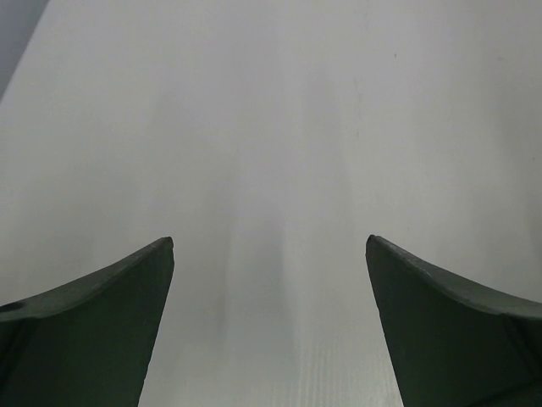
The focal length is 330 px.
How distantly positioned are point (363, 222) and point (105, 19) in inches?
12.05

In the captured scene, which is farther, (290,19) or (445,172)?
(290,19)

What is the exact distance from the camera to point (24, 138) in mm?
257

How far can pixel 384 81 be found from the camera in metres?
0.299

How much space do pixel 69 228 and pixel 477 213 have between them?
0.298 m

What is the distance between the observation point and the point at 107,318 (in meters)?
0.090

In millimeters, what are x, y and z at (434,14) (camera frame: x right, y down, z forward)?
(167, -199, 341)

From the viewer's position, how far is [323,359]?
0.666 feet

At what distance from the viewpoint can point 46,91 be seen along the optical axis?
27.7 cm

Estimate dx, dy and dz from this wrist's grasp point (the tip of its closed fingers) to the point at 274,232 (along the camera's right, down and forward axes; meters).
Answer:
(0.002, 0.001, 0.086)

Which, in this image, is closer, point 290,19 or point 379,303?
point 379,303

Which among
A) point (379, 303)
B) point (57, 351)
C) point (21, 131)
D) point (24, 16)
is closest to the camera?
point (57, 351)

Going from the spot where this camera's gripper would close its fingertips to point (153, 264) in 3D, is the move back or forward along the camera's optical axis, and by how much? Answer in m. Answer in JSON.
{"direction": "back", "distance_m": 0.025}

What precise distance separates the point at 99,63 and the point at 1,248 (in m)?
0.173

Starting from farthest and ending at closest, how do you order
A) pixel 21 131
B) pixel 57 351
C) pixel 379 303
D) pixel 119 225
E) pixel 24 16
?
pixel 24 16 > pixel 21 131 > pixel 119 225 > pixel 379 303 > pixel 57 351

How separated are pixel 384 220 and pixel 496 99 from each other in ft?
0.558

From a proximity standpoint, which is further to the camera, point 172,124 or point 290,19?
point 290,19

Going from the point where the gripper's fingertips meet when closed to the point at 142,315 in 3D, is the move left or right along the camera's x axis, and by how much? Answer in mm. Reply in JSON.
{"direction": "left", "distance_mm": 44}

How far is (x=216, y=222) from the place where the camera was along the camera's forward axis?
0.236m

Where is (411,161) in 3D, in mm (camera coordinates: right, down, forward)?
(110, -36, 265)

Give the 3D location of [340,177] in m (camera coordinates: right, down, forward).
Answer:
(0.051, -0.022, 0.256)

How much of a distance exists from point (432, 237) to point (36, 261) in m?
0.275

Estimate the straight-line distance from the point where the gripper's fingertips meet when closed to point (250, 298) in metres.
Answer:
0.080

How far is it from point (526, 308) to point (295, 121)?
227 millimetres

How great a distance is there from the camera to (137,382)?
0.110m

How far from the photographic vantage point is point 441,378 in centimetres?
8.6

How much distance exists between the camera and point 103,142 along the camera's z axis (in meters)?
0.259
